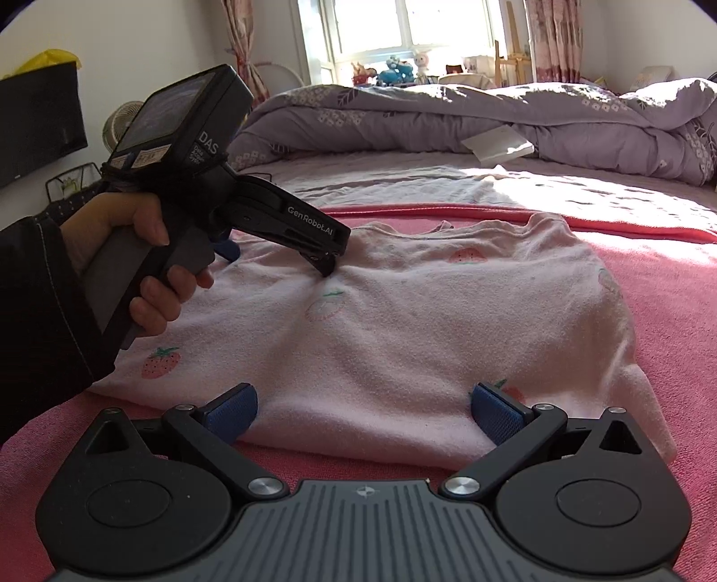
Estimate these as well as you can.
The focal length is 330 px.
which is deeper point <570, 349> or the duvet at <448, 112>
That would be the duvet at <448, 112>.
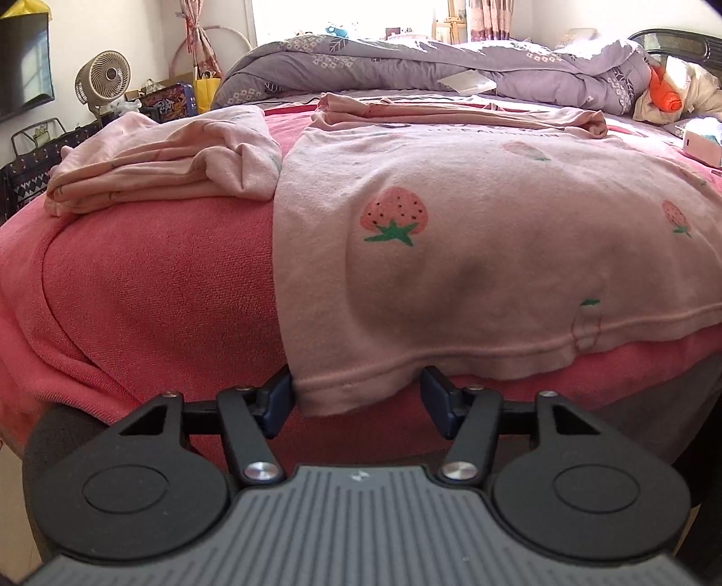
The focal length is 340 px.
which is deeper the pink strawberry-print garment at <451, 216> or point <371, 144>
That would be point <371, 144>.
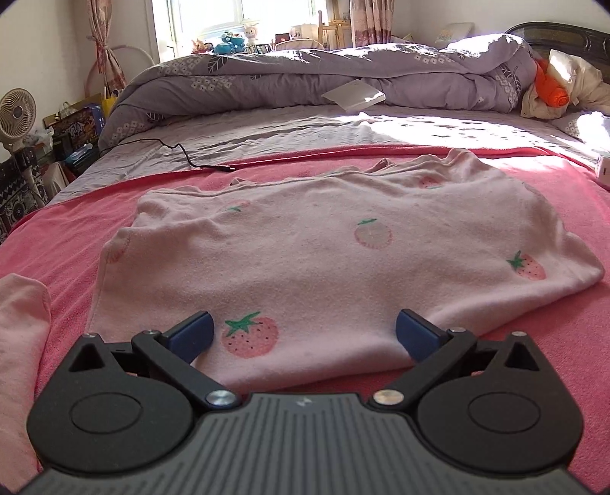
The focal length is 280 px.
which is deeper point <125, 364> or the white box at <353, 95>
That would be the white box at <353, 95>.
